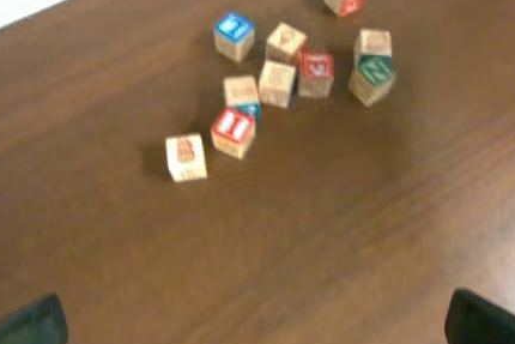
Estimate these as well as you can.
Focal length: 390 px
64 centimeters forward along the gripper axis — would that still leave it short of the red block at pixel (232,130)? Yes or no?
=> no
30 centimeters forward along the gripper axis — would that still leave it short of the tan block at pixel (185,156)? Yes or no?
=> no
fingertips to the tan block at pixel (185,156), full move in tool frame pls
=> 6.3 centimeters to the left; 6.1 centimeters down; 23.9 centimeters forward
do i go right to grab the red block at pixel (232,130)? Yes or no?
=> no
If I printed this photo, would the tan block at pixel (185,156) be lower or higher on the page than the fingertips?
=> higher
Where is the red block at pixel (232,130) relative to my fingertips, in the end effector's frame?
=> 2.3 centimeters to the left; 4.4 centimeters down; 26.0 centimeters forward
